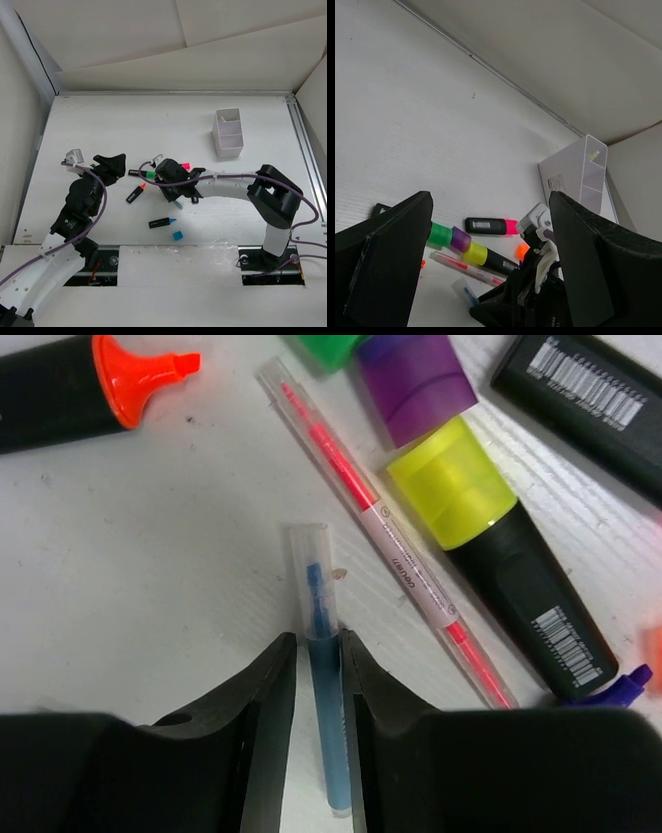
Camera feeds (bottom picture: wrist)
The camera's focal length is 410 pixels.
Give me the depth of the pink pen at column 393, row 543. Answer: about 0.14 metres
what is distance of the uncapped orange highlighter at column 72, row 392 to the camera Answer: about 0.12 metres
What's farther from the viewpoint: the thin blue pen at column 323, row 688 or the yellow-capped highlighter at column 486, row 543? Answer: the thin blue pen
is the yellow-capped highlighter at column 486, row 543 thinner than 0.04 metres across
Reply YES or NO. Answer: YES
